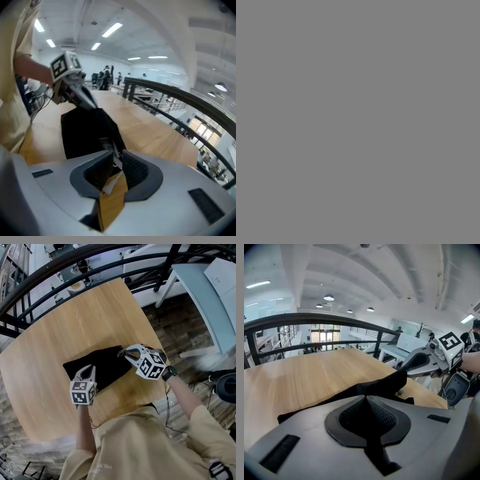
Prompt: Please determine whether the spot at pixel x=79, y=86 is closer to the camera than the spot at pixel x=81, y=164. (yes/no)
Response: no

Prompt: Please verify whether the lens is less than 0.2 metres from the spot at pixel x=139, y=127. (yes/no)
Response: no

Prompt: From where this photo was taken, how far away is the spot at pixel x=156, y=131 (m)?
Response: approximately 0.354 metres

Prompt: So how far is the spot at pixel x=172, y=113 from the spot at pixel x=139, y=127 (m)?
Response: approximately 3.645 metres

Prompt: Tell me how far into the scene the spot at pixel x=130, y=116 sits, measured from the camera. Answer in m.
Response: approximately 0.443 metres

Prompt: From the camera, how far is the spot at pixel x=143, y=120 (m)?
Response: approximately 0.434 metres

